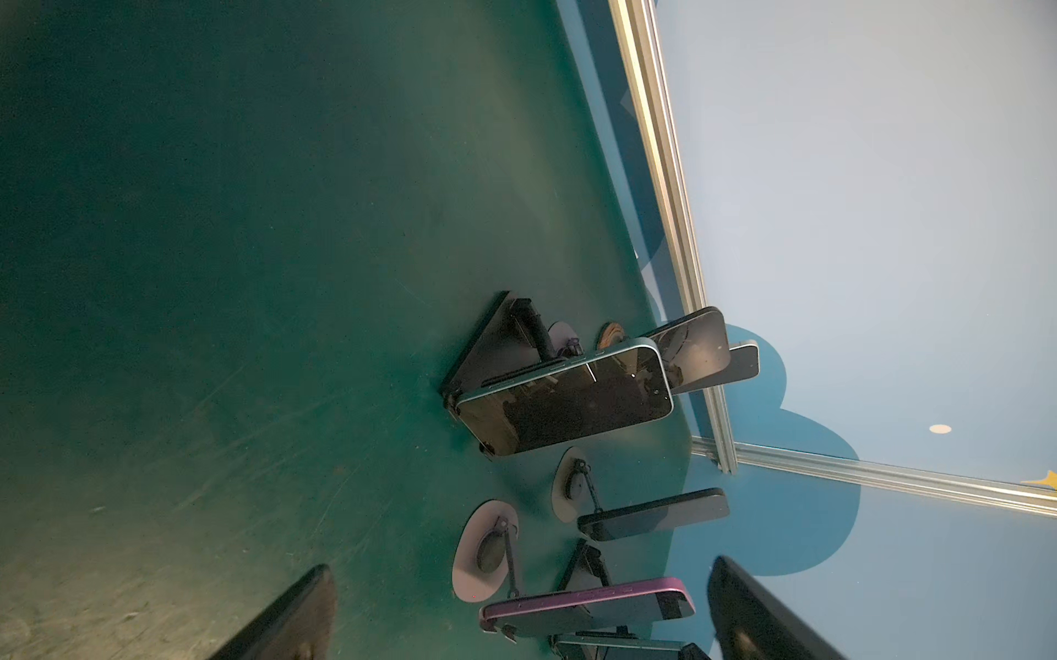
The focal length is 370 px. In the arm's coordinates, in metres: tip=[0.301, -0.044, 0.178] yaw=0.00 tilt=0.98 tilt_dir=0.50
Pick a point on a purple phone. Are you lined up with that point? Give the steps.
Purple phone: pixel (647, 601)
Spot straight below the gripper: (265, 459)
Gap right in the image ≈ 0.166 m
Gap up in the image ≈ -0.103 m
Image right, in the arm's axes = (cos(yaw), sin(yaw)) = (cos(0.00), sin(0.00)) = (1.000, 0.000)
Image up, in the arm's axes = (-sin(yaw), cos(yaw)) = (0.000, 1.000)
Move = gap right × image right + gap up × image up = 0.166 × (1.000, 0.000) + (-0.103) × (0.000, 1.000) = (0.166, -0.103) m
Goal = tip + move = (0.301, -0.044) + (0.166, -0.103) = (0.467, -0.147) m
Length of the move = √(0.166² + (-0.103)²) = 0.195 m
Lined up (within 0.02 m)? 0.195 ≥ 0.02, so no
